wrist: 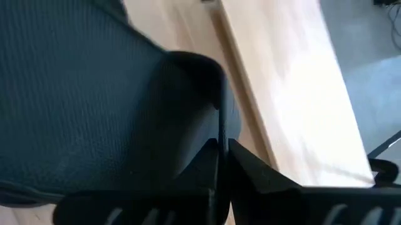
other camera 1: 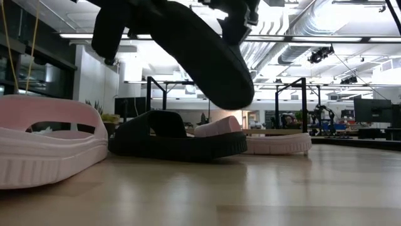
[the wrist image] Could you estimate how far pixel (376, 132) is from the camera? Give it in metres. 2.04
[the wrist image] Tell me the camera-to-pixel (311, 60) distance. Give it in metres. 0.34
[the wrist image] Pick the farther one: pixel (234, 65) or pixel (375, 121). pixel (375, 121)
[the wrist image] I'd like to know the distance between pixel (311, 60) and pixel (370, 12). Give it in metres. 2.58
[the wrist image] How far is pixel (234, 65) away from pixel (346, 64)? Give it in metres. 2.09
